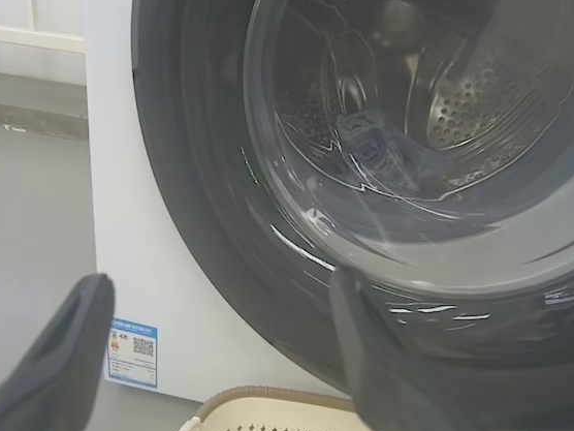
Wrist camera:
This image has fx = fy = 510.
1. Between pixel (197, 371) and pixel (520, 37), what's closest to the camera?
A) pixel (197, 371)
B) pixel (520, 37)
B)
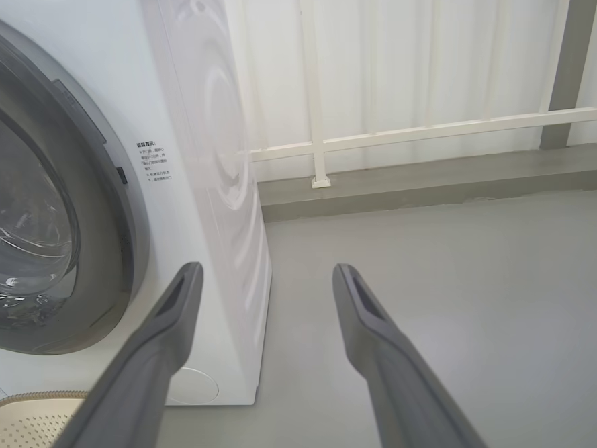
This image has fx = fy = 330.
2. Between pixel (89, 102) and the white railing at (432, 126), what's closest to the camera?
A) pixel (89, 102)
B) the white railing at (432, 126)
A)
